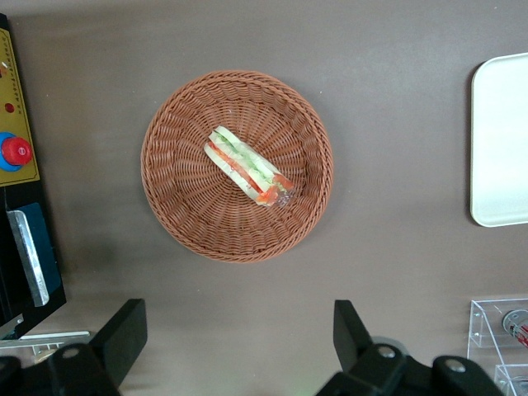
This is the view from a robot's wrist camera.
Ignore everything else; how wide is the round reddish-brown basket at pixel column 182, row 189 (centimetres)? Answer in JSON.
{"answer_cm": 29.2}

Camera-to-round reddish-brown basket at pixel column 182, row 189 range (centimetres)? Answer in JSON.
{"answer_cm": 53.9}

